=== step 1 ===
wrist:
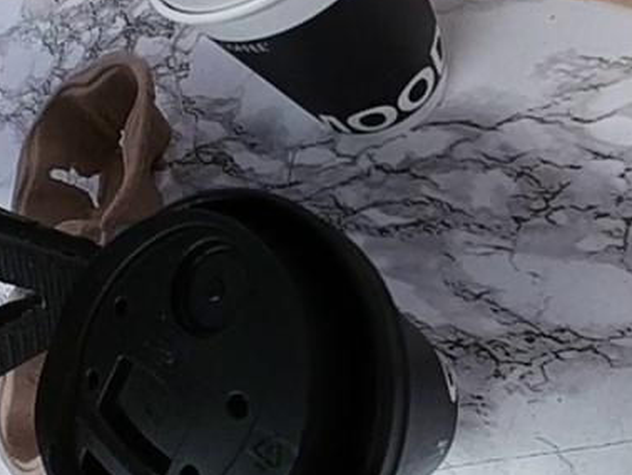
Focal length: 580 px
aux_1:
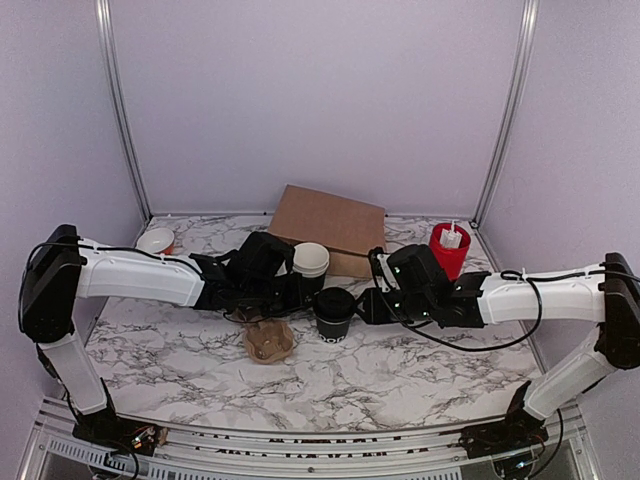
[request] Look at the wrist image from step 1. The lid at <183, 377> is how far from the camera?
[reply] The lid at <183, 377> sits about 4.1 inches away.
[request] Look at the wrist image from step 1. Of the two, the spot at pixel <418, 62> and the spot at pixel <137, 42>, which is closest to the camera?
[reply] The spot at pixel <418, 62>, by the look of it.
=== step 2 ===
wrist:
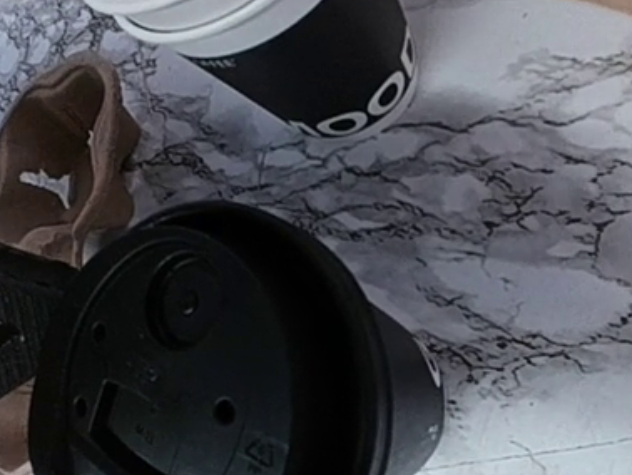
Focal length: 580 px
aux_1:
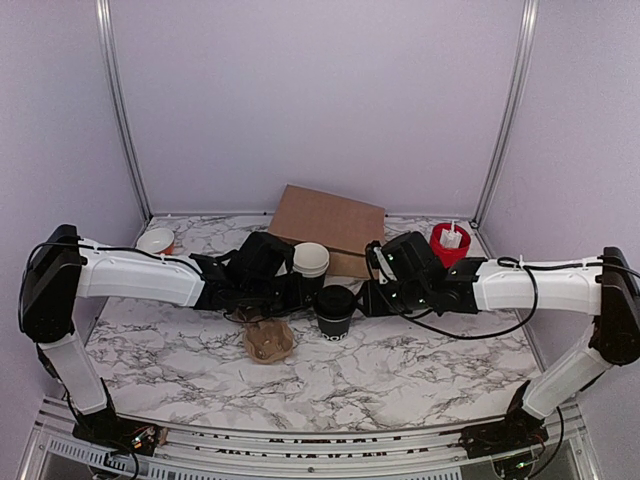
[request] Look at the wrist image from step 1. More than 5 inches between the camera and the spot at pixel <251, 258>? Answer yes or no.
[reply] no
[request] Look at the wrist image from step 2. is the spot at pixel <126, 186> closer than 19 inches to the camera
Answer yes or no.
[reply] yes
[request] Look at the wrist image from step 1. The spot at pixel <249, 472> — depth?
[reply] About 3.7 inches from the camera.
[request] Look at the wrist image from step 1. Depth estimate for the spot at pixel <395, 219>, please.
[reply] Around 9.0 inches.
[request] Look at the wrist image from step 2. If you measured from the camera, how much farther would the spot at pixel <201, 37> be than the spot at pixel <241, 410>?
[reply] It's 2.0 inches deeper.
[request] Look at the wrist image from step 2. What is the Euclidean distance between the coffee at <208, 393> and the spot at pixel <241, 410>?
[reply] Somewhere around 0.3 inches.
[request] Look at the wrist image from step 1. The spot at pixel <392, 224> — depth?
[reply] I'd say 9.0 inches.
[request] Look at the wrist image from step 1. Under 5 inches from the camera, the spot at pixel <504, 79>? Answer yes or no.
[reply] no
